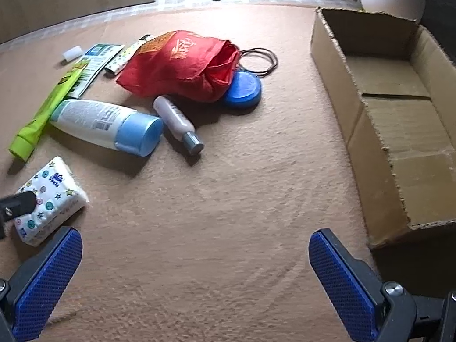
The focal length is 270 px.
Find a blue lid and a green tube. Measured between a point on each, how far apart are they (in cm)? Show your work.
Blue lid: pixel (138, 137), depth ≈ 23.6 cm
Green tube: pixel (26, 140), depth ≈ 26.5 cm
Difference across the image ≈ 14.1 cm
Depth difference = 26.5 − 23.6 = 2.9 cm
Straight-line distance = √(difference across the image² + depth difference²) = √(14.1² + 2.9²) = 14.4 cm
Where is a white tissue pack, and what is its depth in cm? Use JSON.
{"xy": [60, 194], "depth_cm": 21.5}
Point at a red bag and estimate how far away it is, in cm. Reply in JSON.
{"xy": [184, 63], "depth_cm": 25.2}
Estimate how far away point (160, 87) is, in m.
0.272
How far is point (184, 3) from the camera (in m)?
0.420
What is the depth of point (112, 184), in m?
0.246
